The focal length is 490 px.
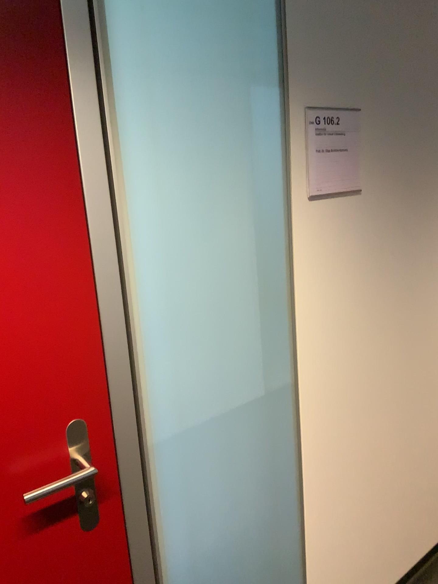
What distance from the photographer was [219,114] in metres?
1.04

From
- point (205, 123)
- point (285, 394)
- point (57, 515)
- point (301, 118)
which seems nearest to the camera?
point (57, 515)

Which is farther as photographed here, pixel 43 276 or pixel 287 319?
pixel 287 319

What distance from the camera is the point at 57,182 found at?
0.84 m

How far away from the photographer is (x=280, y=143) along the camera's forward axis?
3.85 feet

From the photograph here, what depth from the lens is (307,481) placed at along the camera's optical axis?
54.5 inches

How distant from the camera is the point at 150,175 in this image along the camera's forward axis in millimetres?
958

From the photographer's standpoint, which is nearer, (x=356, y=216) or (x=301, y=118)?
(x=301, y=118)

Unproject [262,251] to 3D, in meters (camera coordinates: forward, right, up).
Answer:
(1.17, 0.11, 0.08)

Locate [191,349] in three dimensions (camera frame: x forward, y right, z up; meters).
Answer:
(1.08, -0.06, -0.14)

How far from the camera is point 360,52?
4.26 feet

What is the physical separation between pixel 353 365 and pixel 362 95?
0.76 m

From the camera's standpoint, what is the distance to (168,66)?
95 cm

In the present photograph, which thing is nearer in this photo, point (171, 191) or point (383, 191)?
point (171, 191)

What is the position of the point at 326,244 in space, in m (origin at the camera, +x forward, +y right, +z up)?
(1.30, 0.29, 0.11)

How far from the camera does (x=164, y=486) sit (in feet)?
3.51

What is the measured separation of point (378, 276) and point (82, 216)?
952mm

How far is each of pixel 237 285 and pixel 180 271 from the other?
0.16m

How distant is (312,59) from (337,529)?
4.43 feet

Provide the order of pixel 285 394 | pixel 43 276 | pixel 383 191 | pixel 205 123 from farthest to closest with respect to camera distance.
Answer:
pixel 383 191 > pixel 285 394 > pixel 205 123 > pixel 43 276

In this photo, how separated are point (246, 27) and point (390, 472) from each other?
1437mm

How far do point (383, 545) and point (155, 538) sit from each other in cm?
101

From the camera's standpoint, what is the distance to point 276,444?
128 cm
